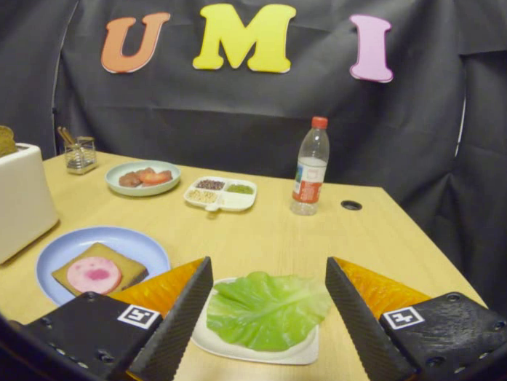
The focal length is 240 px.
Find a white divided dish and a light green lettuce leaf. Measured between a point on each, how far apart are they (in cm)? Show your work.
White divided dish: pixel (219, 200), depth ≈ 50.9 cm
Light green lettuce leaf: pixel (268, 309), depth ≈ 18.2 cm
Difference in the image plane ≈ 13.8 cm
Depth difference = 50.9 - 18.2 = 32.7 cm
Straight-line distance = sqrt(difference in the image plane^2 + depth difference^2) = sqrt(13.8^2 + 32.7^2) = 35.5 cm
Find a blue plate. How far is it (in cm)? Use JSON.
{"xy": [118, 238], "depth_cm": 29.0}
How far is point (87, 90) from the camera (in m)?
0.73
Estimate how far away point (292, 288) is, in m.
0.21
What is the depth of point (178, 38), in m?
0.73
